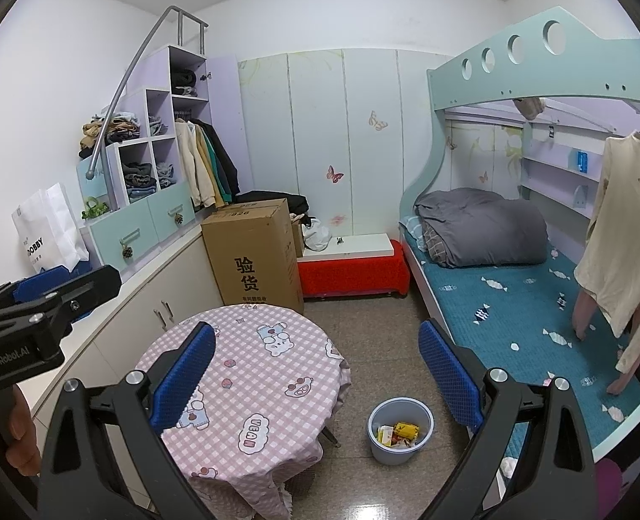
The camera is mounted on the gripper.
Question: Estimate the distance between the camera and the grey plastic bin @ <393, 454>.
Answer: roughly 0.70 metres

Question: Work out whether the round table @ <248, 361> or the yellow packet @ <406, 430> is the more distant one.
Answer: the yellow packet

Question: the depth at the bunk bed @ <526, 310>?
Answer: roughly 0.93 metres

Question: Does the spot at <487, 264> or the spot at <367, 244> sit farther from the camera?
Answer: the spot at <367, 244>

Question: Could you check if the spot at <278, 116> is closer to the camera than 1 metre? Answer yes or no.
Answer: no

Question: I'd like the distance from the camera to the spot at <307, 234>.
Answer: roughly 1.81 metres

